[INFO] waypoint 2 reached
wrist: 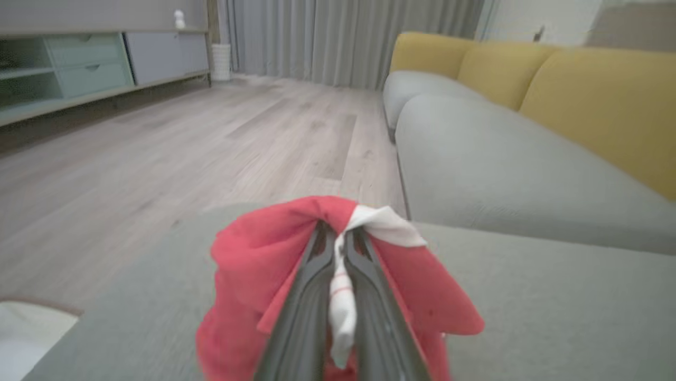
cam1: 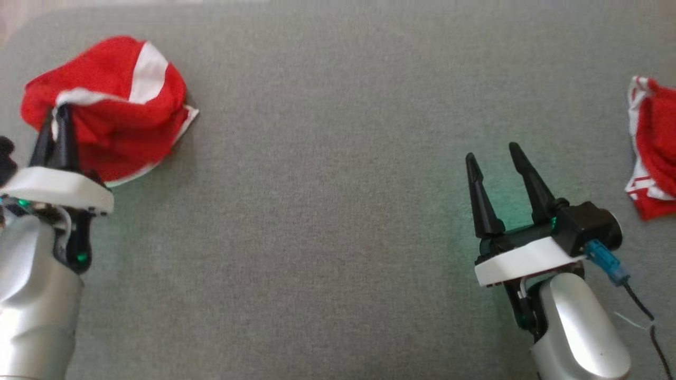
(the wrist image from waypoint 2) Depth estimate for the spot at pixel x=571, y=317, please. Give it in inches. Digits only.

8.8

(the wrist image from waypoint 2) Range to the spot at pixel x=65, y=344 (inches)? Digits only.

7.4

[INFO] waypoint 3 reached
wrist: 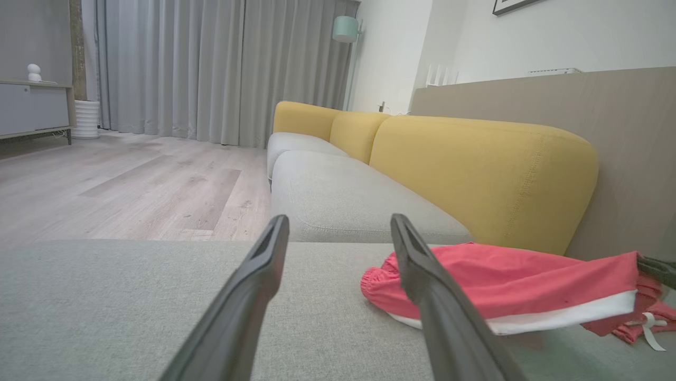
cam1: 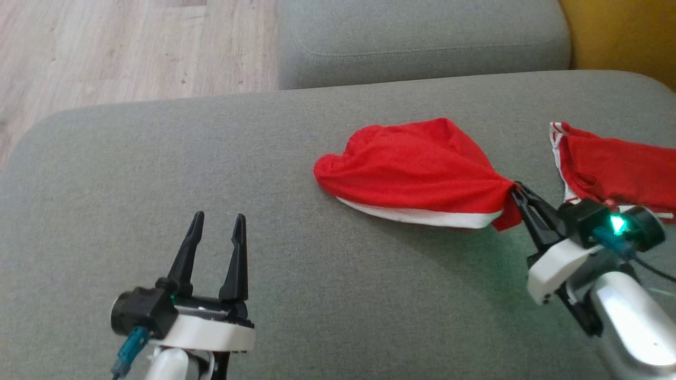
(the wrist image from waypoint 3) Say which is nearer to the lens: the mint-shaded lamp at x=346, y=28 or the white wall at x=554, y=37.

white wall

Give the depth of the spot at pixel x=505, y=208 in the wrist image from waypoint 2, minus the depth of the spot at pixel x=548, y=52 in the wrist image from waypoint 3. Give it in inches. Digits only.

-28.0

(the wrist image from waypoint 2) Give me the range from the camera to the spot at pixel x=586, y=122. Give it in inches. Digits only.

35.4

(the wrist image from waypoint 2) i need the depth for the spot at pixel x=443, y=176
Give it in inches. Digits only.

24.6

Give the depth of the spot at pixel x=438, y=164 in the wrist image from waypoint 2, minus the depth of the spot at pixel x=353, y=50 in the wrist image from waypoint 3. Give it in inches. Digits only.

-104.8

